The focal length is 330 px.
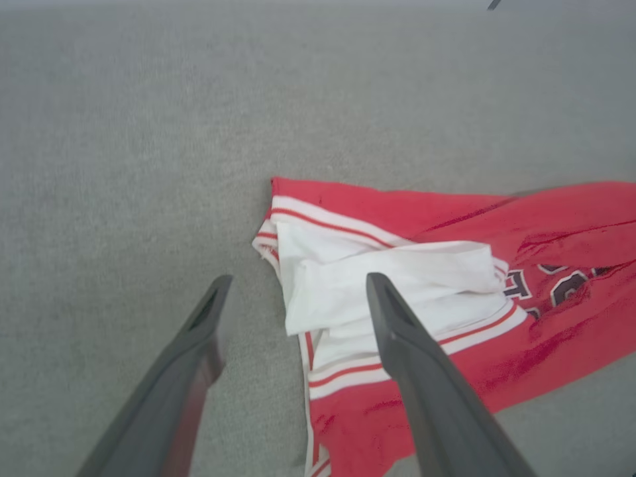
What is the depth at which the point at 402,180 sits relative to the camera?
0.26 meters

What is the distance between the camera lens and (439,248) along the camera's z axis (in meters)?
0.21

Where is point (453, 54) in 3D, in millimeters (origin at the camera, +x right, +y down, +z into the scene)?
(139, -189, 330)

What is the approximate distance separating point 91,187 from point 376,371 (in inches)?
8.57

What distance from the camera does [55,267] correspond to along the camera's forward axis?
0.620 ft

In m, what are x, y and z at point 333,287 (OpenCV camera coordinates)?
(0.009, 0.030, 0.199)

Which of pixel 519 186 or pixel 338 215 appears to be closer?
pixel 338 215

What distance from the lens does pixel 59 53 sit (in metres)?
0.24

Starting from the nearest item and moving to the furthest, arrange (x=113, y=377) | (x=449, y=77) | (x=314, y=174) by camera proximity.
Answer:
(x=113, y=377) → (x=314, y=174) → (x=449, y=77)

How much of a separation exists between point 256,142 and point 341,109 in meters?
0.08

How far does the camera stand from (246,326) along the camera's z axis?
204mm

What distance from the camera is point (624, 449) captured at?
262mm

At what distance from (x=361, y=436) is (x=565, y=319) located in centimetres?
16.7

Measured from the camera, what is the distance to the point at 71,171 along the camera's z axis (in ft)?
0.68

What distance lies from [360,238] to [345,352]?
0.07 meters

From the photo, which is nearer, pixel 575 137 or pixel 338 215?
pixel 338 215

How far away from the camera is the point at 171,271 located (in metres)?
0.20

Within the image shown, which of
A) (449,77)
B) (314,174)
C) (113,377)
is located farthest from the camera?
(449,77)

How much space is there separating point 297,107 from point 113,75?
143 mm

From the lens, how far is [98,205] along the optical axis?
0.20m

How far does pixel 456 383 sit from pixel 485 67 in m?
0.37

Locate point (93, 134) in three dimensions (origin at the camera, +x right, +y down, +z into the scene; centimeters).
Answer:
(-15.8, -7.3, 21.8)

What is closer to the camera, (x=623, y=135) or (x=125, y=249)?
(x=125, y=249)
